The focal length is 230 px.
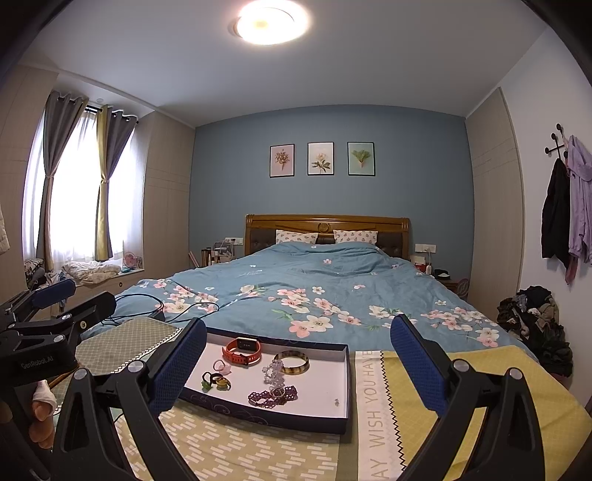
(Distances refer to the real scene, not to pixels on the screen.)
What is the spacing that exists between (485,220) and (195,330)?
2658 mm

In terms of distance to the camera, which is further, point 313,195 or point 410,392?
point 313,195

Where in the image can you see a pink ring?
[221, 366]

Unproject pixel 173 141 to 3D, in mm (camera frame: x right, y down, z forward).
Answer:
(-1605, -1482, 2357)

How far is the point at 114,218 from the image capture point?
198.9cm

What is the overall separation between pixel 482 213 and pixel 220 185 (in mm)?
3155

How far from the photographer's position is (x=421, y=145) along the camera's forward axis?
2.08 metres

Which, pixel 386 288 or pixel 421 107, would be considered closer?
pixel 386 288

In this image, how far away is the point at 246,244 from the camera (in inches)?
102.29

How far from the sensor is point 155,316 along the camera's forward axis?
70.9 cm

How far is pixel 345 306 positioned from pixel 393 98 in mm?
2393

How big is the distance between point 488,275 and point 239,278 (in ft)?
7.52

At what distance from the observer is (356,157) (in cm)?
228.5

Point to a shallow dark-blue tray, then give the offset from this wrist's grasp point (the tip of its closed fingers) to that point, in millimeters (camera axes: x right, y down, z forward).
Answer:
(347, 384), offset (71, 148, 156)

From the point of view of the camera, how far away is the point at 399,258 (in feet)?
7.17

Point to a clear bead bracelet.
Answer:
(273, 371)

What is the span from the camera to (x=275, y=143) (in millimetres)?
2485

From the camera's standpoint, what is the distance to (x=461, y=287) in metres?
2.09

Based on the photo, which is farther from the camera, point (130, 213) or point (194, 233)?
point (194, 233)

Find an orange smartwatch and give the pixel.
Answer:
[242, 350]

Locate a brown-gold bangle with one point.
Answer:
(291,362)

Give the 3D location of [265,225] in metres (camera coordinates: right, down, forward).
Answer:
(-0.353, -0.350, 2.528)

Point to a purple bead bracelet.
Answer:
(272,396)
